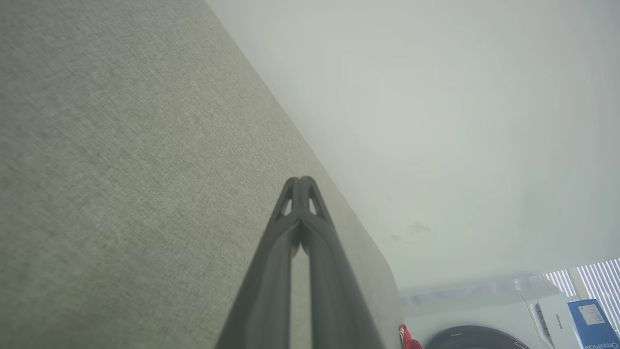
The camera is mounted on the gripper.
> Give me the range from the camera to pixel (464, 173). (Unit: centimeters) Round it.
71 cm
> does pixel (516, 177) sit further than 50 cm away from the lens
yes
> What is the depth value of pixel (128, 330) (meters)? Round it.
0.13 m
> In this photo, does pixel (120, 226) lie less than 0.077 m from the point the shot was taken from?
no
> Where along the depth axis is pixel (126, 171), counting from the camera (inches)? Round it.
6 in
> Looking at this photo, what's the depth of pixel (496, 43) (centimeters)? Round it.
50 cm
